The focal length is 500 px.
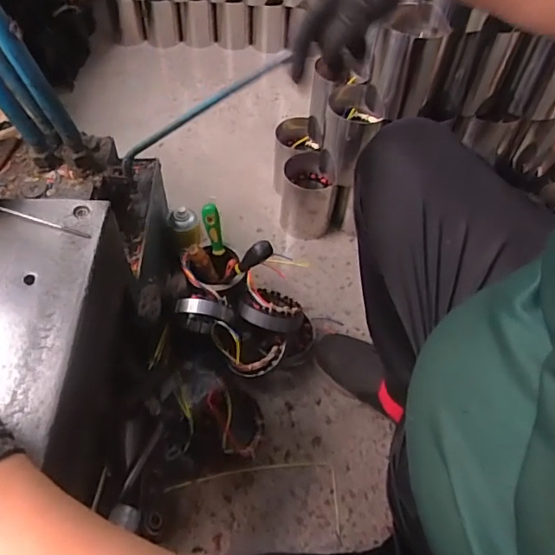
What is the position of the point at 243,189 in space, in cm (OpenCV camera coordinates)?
(-8.6, -22.2, 122.4)

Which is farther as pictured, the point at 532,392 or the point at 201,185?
the point at 201,185

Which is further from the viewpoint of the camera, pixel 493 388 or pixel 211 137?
pixel 211 137

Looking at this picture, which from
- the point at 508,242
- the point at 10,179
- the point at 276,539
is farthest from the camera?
the point at 276,539

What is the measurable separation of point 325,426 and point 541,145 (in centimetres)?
72.5

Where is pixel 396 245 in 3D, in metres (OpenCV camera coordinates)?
(0.149, -0.042, 0.638)

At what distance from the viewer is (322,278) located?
1066 millimetres

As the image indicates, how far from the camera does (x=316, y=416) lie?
35.49 inches

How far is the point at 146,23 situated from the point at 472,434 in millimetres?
1628

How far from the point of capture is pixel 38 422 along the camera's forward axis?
42.9cm

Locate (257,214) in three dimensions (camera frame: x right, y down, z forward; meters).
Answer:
(-0.050, -0.155, 1.198)

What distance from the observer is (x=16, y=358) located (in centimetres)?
46.0

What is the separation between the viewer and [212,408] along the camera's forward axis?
2.570 ft

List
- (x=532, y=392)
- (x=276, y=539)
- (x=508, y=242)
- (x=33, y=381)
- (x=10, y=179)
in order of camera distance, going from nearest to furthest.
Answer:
(x=532, y=392), (x=33, y=381), (x=508, y=242), (x=10, y=179), (x=276, y=539)

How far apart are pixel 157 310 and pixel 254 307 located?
0.175 meters

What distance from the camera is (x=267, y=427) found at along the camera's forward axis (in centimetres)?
88.1

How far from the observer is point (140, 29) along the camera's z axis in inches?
62.23

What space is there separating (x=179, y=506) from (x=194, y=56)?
1.364 m

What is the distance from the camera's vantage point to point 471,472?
1.167ft

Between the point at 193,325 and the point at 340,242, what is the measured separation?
0.410 meters

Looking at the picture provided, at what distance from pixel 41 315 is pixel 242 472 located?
19.02 inches

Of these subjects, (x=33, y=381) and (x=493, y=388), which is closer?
(x=493, y=388)

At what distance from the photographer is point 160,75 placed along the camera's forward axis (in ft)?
5.034
